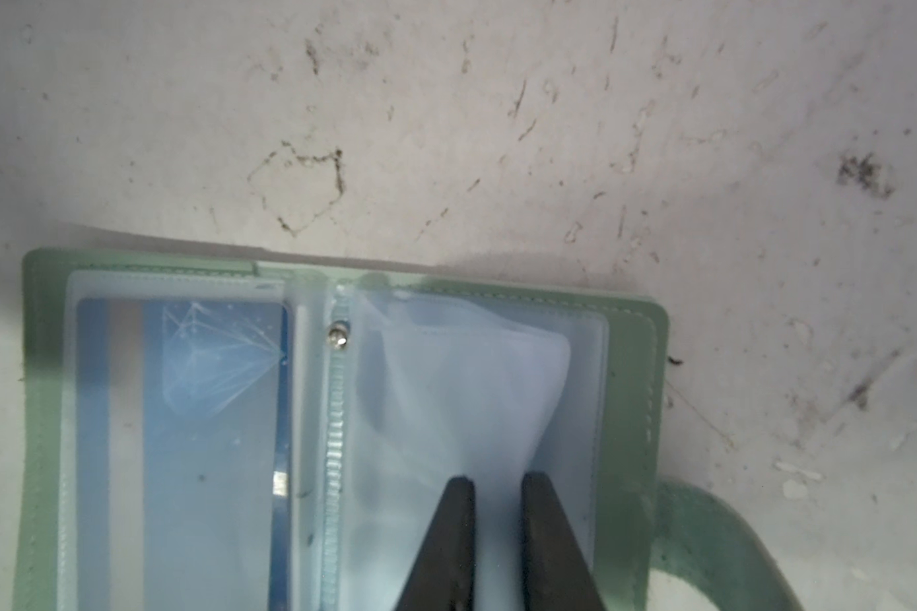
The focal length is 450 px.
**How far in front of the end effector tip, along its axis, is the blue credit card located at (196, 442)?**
About 0.020 metres, forward only.

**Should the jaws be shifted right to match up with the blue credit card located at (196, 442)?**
no

